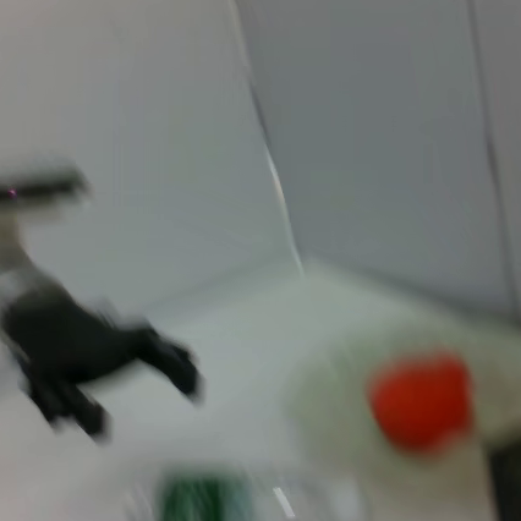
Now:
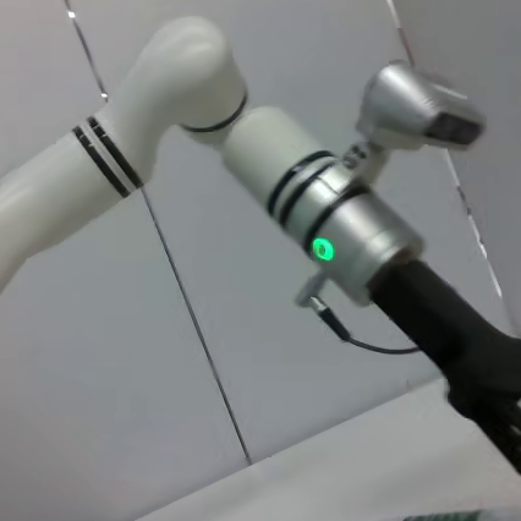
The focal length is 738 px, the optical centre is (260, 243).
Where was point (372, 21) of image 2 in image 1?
out of view
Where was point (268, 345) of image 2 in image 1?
[53, 260]
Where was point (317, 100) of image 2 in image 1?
[115, 9]
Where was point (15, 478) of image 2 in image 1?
out of view
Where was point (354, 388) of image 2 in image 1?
[137, 299]
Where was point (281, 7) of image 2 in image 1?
out of view
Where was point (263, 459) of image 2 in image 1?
hidden
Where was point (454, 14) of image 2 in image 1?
out of view
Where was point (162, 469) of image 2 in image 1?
out of view
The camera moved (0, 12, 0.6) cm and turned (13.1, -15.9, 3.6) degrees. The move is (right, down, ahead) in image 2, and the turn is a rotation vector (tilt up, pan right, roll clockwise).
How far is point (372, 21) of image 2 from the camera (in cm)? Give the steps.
Match in image 1: out of view, so can't triangulate
Depth ~ 98.8 cm
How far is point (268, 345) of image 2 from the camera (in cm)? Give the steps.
Match in image 1: (53, 260)
Lens distortion: small
Without the rotation = (53, 260) rotated by (-13.1, 15.9, -3.6) degrees = (267, 436)
Disparity in y = 436 - 345 = 91 px
Pixels from centre = 436 - 243 = 193 px
Depth = (focal length * move down - pixels from centre * move ahead) / disparity = (738 * 12 - 193 * 0.6) / 91 = (8856 - 115.8) / 91 = 8740.2 / 91 = 96.0 cm
